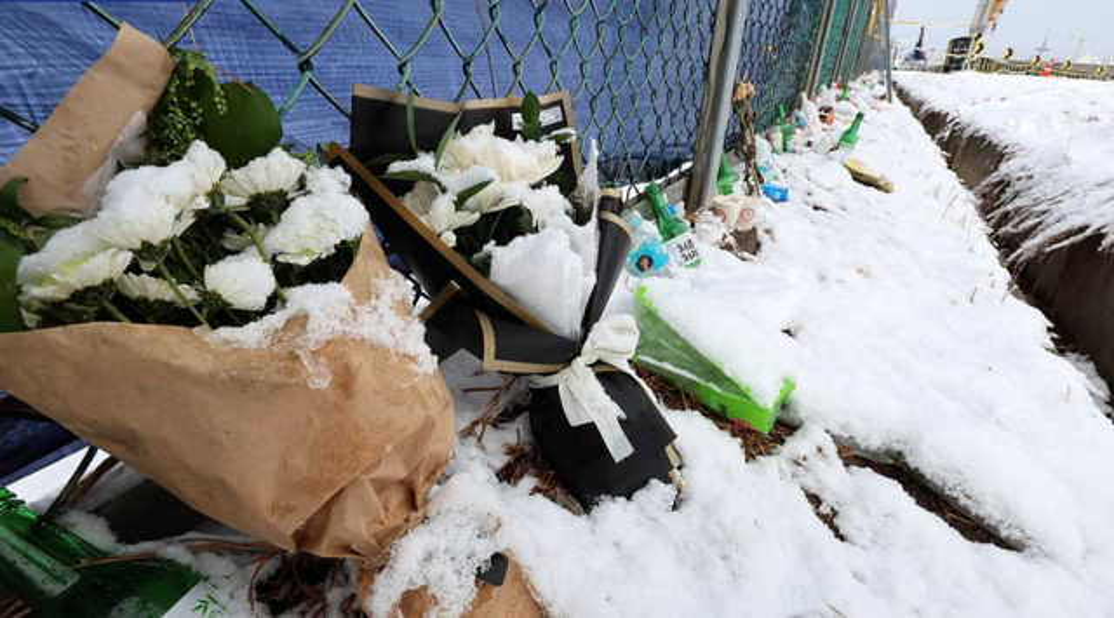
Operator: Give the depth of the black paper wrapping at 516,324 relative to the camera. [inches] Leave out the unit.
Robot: 22.1
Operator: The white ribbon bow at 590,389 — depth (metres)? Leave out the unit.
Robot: 0.600
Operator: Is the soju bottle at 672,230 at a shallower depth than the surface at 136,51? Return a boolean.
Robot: False
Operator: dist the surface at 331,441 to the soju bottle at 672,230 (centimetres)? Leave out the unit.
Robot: 98.9
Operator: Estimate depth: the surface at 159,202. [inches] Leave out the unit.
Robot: 13.7
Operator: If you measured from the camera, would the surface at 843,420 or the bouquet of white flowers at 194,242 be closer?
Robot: bouquet of white flowers at 194,242
